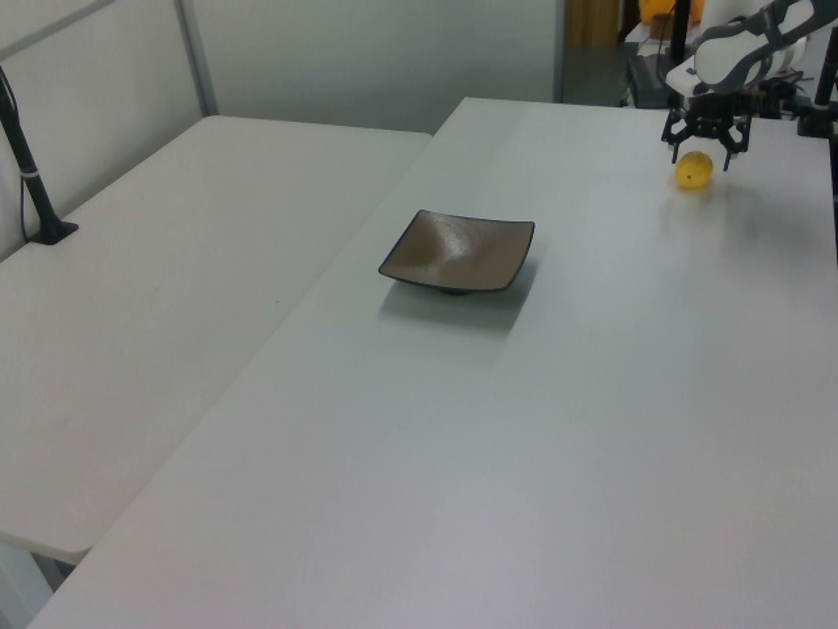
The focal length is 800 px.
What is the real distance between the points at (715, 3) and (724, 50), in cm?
13.3
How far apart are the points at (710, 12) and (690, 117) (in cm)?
20.2
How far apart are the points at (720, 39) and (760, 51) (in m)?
0.067
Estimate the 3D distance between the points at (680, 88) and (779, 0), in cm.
25.9
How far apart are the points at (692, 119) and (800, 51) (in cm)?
23.3
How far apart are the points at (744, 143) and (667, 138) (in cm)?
13.4
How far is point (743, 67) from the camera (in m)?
1.186
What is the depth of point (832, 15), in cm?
105.8
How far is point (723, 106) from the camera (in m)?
1.384
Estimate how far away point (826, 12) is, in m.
1.059
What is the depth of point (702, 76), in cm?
124.1
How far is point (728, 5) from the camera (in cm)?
126.3
